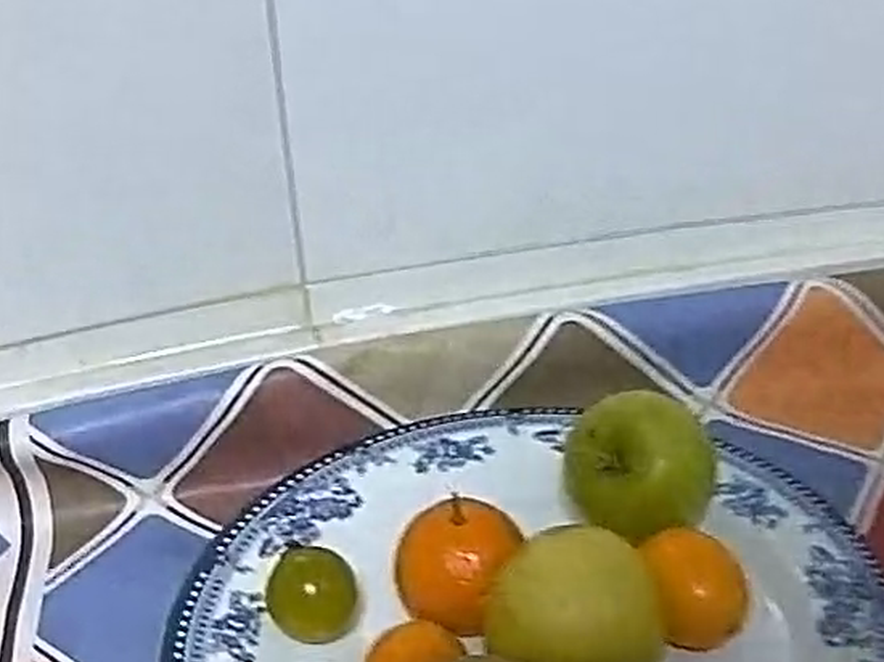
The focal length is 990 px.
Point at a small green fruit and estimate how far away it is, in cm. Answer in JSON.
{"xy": [307, 592], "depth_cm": 28.4}
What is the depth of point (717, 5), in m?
0.342
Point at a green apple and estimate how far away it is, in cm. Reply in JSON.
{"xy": [637, 461], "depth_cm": 30.1}
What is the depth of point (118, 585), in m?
0.321
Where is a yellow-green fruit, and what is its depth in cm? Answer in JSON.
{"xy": [572, 611], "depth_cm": 24.5}
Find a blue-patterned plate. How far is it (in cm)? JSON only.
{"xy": [862, 640], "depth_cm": 27.0}
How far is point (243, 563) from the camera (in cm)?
30.9
